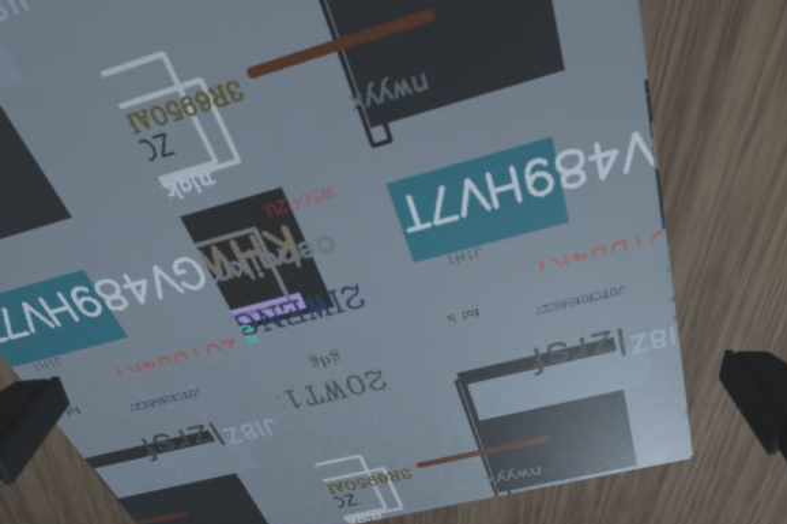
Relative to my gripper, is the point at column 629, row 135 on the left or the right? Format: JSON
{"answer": "right"}
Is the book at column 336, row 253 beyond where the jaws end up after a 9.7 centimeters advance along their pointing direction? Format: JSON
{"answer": false}
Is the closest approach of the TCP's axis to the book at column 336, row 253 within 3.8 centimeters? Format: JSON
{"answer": true}
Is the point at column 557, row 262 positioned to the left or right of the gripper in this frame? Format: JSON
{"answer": "right"}
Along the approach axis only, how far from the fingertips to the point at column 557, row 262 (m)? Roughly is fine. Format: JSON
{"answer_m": 0.06}
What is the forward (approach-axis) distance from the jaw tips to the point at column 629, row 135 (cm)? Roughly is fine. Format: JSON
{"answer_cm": 6}
